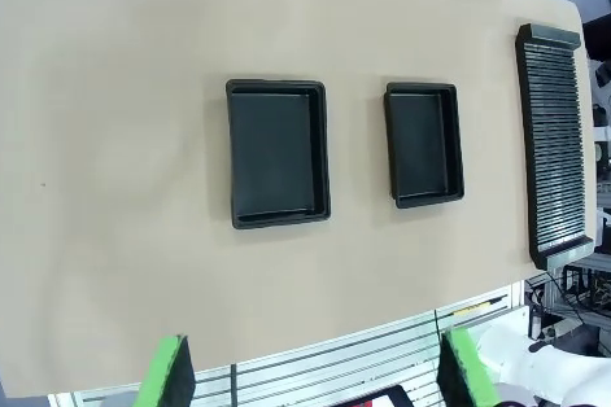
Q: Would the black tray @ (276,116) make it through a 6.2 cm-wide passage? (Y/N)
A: N
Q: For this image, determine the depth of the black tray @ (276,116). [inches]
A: 24.8
